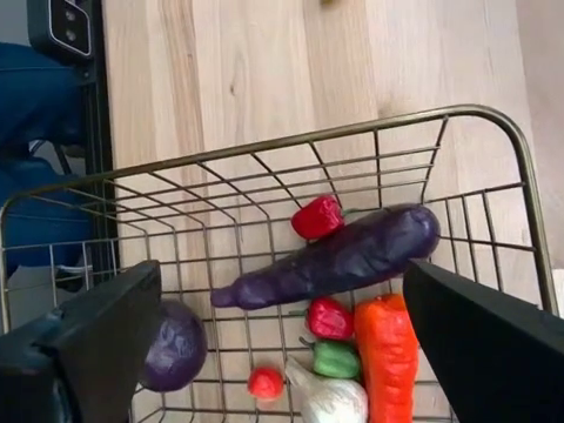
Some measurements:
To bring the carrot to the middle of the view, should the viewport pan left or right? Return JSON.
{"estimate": "right"}
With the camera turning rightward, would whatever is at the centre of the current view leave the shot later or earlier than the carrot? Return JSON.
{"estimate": "earlier"}
